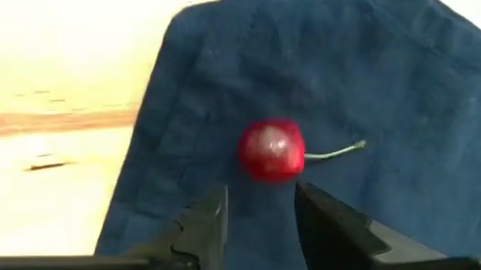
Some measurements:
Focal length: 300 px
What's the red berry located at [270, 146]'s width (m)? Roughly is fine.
0.02

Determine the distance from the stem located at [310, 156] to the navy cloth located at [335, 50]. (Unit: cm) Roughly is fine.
4

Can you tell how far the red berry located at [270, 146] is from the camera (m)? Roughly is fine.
0.10

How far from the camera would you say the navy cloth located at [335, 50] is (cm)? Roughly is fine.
10

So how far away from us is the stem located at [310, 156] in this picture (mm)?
115

